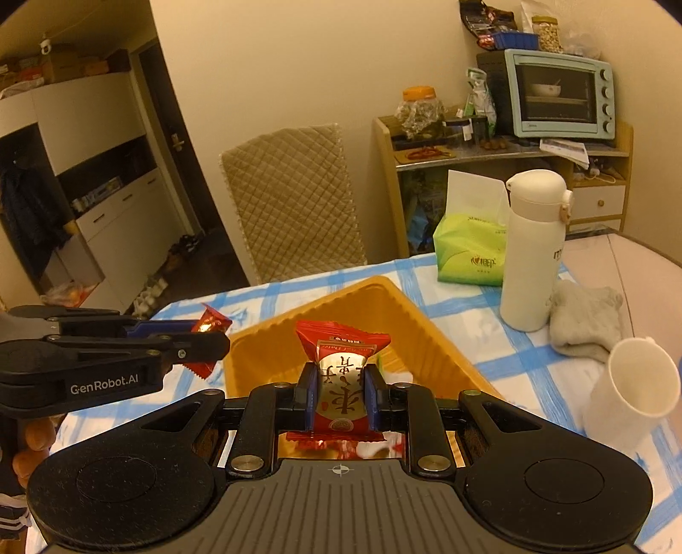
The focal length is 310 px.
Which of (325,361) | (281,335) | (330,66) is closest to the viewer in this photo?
(325,361)

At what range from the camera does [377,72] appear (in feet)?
3.235

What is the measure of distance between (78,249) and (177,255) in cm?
106.1

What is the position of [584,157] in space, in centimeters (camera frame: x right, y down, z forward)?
(73.8, -41.6, 68.9)

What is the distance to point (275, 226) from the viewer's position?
44.75 inches

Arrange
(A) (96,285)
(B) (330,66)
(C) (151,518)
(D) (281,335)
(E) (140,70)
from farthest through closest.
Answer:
(E) (140,70) > (A) (96,285) > (B) (330,66) > (D) (281,335) > (C) (151,518)

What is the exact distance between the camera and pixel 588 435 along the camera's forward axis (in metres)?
0.216

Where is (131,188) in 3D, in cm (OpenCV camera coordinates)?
(-180.9, -91.5, 220.8)

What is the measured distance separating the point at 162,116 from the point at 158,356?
11.121 ft

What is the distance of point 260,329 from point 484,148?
0.860 meters

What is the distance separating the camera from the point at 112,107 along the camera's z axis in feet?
6.142

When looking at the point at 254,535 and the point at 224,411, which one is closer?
the point at 254,535

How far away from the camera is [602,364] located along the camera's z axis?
0.272 meters

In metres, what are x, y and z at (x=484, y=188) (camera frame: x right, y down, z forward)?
(0.195, -0.144, 0.386)

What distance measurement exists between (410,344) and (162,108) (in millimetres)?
3347

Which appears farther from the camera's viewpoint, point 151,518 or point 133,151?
point 133,151

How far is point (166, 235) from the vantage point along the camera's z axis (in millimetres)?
2700

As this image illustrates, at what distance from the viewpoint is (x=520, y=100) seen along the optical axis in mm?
738

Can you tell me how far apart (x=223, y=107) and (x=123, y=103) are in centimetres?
202.3

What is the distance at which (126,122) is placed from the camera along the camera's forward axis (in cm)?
209.0

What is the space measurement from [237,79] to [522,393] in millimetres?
1336

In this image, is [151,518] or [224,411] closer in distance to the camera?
[151,518]

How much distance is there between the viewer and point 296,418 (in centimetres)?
8.9
